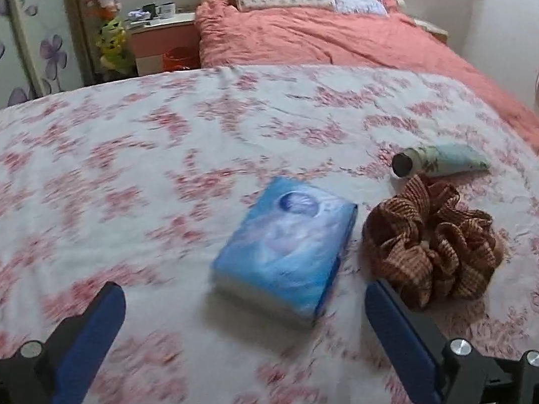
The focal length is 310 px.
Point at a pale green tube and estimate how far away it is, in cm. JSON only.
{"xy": [438, 160], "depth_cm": 19.0}
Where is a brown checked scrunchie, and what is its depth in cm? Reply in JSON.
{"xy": [433, 250], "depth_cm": 13.1}
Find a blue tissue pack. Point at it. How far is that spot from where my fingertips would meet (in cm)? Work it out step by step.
Where the fingertips would meet: at (246, 284), depth ≈ 13.1 cm
Blue tissue pack: at (284, 252), depth ≈ 13.5 cm
Forward = object depth − fingertip depth = 13.5 − 13.1 = 0.4 cm
Right of the fingertips ≈ 1.7 cm
Down from the fingertips ≈ -1.3 cm
Straight-line distance = √(forward² + right² + down²) = √(0.4² + 1.7² + (-1.3)²) = 2.2 cm
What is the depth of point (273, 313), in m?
0.137
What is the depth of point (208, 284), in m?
0.150
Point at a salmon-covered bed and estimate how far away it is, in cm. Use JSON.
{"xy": [349, 33], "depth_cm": 133.5}
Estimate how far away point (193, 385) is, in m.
0.114
